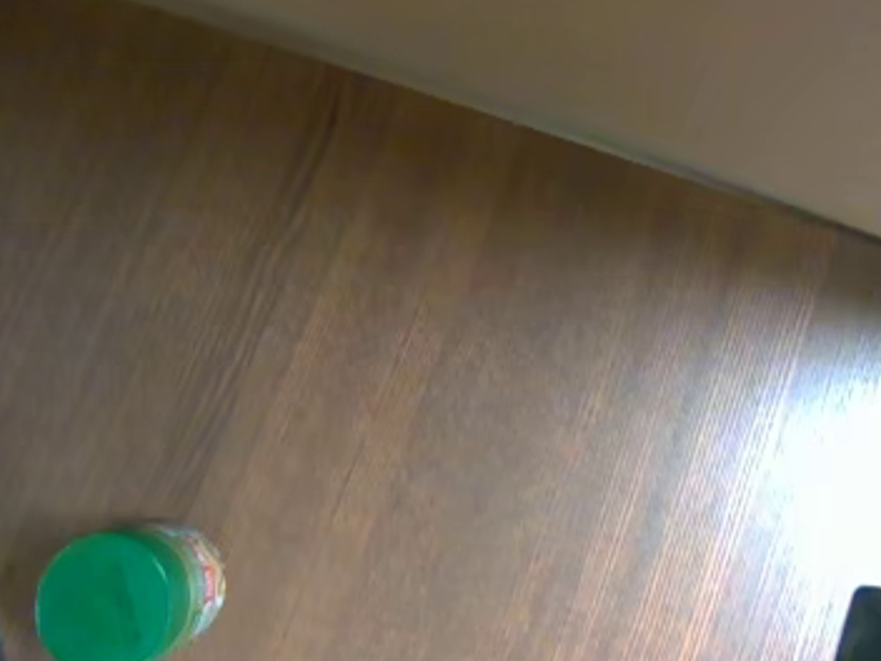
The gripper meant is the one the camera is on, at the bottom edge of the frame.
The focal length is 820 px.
Robot, is the green jar at x=136, y=582 under 20 centimetres from your finger tips? Yes or no?
No
